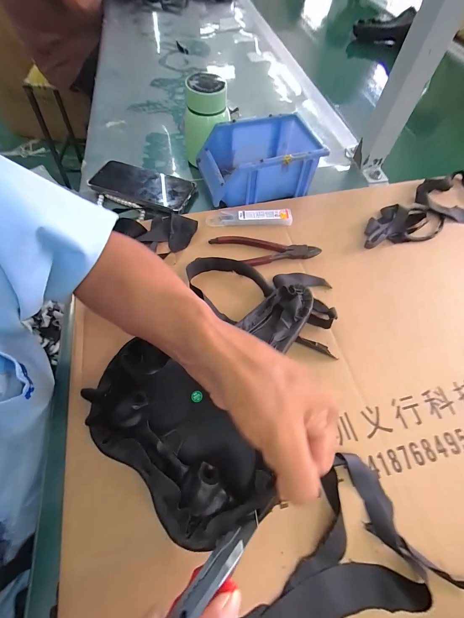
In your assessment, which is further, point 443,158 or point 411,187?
point 443,158

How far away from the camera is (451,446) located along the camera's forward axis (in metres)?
0.253

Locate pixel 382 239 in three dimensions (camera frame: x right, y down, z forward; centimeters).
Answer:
(22.0, -10.1, 37.6)

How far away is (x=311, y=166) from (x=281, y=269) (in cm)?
18.1

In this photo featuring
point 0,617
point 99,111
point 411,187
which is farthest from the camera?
point 99,111

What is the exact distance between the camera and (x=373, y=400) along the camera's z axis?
271mm

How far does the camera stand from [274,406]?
13.9cm

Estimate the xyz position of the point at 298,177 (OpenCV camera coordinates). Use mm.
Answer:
(105, -209, 409)

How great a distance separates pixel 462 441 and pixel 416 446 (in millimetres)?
48

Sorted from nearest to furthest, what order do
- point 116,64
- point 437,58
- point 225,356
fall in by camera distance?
point 225,356
point 437,58
point 116,64

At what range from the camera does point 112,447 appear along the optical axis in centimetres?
21.0

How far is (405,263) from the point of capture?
0.369 meters

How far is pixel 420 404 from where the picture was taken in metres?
0.270

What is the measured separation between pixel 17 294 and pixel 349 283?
355 mm

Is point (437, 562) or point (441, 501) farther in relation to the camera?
point (441, 501)

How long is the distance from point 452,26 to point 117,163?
0.505m

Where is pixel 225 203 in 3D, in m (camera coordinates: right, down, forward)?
(-0.010, -0.165, 0.402)

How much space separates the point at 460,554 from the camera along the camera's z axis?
0.211 meters

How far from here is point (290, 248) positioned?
1.168 feet

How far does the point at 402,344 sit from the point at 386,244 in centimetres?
15.8

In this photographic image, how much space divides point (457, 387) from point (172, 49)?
3.698ft

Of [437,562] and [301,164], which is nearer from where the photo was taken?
[437,562]

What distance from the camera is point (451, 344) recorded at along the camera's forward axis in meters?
0.309
